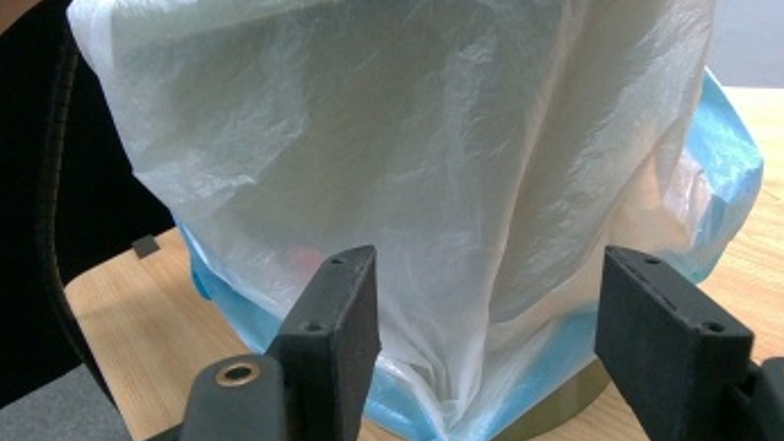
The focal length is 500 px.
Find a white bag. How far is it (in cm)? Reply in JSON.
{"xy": [421, 130], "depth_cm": 11.3}
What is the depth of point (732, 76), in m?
1.67
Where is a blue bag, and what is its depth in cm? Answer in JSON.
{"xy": [726, 130], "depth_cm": 17.0}
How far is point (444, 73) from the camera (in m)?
0.11
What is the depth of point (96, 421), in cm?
129.0
